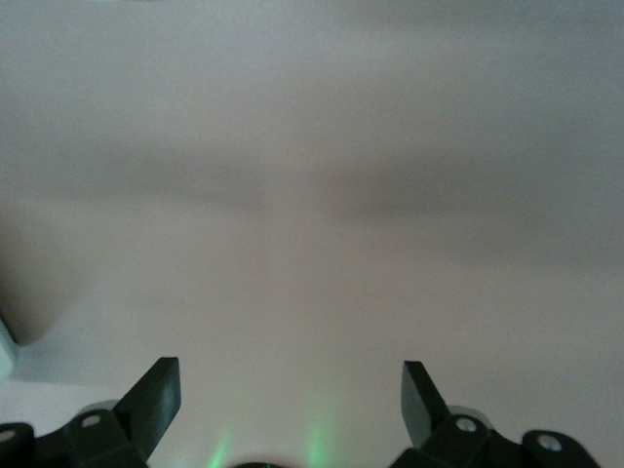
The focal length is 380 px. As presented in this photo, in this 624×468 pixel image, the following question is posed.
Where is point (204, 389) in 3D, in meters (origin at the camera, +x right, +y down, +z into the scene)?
(-0.129, 0.176, 0.437)

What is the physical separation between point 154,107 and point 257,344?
24.0 cm

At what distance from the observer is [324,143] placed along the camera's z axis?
0.246m

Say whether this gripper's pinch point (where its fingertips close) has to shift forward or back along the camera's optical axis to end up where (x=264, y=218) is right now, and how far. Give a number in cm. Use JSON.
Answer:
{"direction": "forward", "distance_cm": 12.1}

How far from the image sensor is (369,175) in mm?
257

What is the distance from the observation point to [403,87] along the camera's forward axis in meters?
0.222

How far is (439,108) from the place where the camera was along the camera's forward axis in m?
0.228

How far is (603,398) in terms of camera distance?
0.390 metres

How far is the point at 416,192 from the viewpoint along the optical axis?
26.3 cm

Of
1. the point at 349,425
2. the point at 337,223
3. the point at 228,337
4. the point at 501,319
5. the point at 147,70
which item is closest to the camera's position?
the point at 147,70

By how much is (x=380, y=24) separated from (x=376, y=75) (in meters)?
0.026

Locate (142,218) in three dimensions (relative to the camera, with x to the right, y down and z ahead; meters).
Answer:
(-0.135, -0.015, 0.294)

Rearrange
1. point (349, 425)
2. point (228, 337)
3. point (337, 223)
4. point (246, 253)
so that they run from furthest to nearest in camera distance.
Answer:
point (349, 425) → point (228, 337) → point (246, 253) → point (337, 223)

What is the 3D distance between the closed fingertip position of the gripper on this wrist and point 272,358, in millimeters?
237

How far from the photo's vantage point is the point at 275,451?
20.48 inches

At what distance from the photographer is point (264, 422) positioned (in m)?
0.473

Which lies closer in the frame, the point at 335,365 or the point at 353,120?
the point at 353,120

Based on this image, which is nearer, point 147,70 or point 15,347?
point 147,70

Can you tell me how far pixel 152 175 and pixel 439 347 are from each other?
0.293 m

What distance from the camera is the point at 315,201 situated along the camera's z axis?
0.273m

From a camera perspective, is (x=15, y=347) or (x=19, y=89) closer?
(x=19, y=89)

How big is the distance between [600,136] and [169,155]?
27.8 cm

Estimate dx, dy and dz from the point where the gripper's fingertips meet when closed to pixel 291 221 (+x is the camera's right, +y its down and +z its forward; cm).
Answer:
(-0.8, -7.5, 12.1)

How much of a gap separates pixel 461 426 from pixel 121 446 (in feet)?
0.287

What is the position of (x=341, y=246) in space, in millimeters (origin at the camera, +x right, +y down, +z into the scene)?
(21, 6, 296)

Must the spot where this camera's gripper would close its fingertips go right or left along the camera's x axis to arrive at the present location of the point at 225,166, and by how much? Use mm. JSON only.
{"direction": "left", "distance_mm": 51}

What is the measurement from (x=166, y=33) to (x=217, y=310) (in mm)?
230
